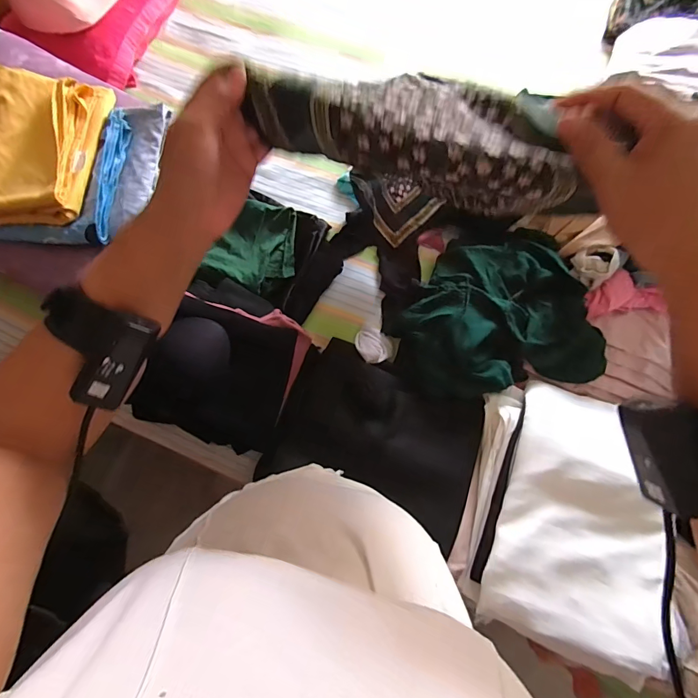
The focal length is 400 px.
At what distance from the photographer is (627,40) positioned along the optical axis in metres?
1.002

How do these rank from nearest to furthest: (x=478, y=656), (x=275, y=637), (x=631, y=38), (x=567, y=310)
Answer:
(x=275, y=637) < (x=478, y=656) < (x=567, y=310) < (x=631, y=38)

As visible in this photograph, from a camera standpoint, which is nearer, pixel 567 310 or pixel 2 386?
pixel 2 386

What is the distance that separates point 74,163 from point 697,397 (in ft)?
3.003

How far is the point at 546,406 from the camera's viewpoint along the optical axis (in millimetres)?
740

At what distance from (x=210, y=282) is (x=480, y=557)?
702 mm

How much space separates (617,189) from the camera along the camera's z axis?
258 mm

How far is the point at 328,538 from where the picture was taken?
1.120 ft

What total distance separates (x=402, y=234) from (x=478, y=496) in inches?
20.43

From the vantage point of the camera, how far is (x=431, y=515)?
2.329 ft

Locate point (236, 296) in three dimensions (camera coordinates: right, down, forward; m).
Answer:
(-0.224, -0.108, 0.769)

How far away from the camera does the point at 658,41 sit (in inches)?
37.39

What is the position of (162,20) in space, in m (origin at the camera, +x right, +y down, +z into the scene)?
(-0.558, -0.984, 1.070)

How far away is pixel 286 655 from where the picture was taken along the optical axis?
238 millimetres

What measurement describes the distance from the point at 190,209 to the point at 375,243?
0.662 metres

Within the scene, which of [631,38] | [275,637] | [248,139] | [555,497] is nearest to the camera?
[275,637]

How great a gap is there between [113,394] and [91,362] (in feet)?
0.090

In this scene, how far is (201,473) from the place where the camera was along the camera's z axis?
1148 mm

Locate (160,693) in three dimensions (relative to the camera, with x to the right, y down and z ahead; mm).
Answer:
(-91, 164, 204)

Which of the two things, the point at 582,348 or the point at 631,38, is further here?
the point at 631,38

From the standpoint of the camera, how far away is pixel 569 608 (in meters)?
0.651

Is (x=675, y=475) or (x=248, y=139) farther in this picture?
(x=248, y=139)

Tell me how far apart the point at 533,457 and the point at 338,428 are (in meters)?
0.331
